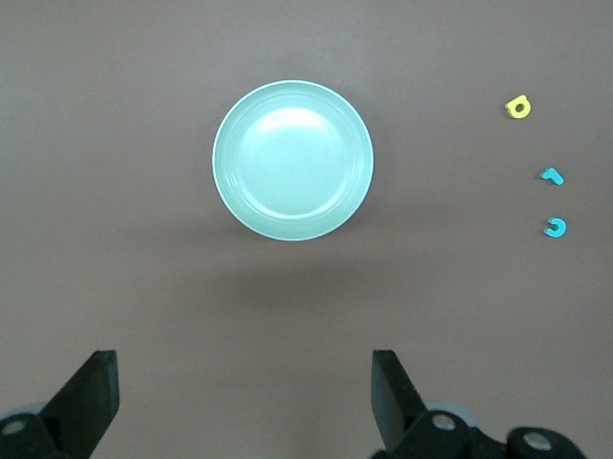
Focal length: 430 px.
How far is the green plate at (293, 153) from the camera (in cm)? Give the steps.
Actual size ≈ 19.7 cm
Edges: (293, 80), (293, 240)
Size in pixels = 240 - 80 = 160 px
Distance = focal length * actual size / size in pixels = 430 * 19.7 / 160 = 52.9 cm
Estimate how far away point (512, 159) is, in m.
0.54
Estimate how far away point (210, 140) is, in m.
0.56
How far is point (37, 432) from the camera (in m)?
0.10
